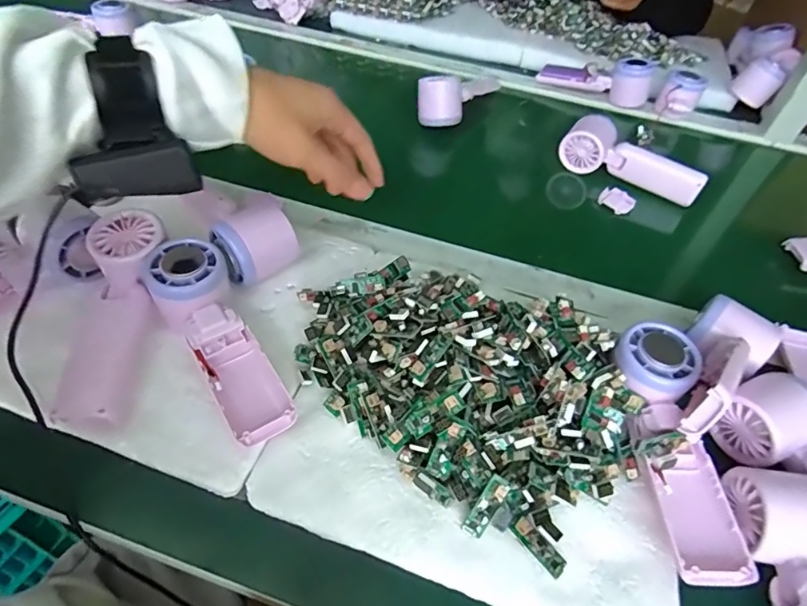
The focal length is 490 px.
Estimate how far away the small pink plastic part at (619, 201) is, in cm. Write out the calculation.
Edge pixels: (601, 191), (632, 210)
Actual size ≈ 4.2 cm
Apparent size = √((632 − 601)² + (210 − 191)²) = 36 px
Distance = focal length × actual size ÷ apparent size = 490 × 4.2 ÷ 36 = 57.2 cm
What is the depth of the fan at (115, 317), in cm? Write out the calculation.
Edge pixels: (134, 209), (91, 424)
Actual size ≈ 16.0 cm
Apparent size = √((134 − 91)² + (424 − 209)²) = 219 px
Distance = focal length × actual size ÷ apparent size = 490 × 16.0 ÷ 219 = 35.8 cm
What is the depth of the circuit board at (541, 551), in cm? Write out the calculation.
Edge pixels: (516, 521), (562, 572)
Actual size ≈ 4.2 cm
Apparent size = √((562 − 516)² + (572 − 521)²) = 69 px
Distance = focal length × actual size ÷ apparent size = 490 × 4.2 ÷ 69 = 29.8 cm
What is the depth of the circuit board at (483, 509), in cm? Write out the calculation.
Edge pixels: (503, 479), (469, 533)
Actual size ≈ 4.0 cm
Apparent size = √((503 − 469)² + (533 − 479)²) = 64 px
Distance = focal length × actual size ÷ apparent size = 490 × 4.0 ÷ 64 = 30.6 cm
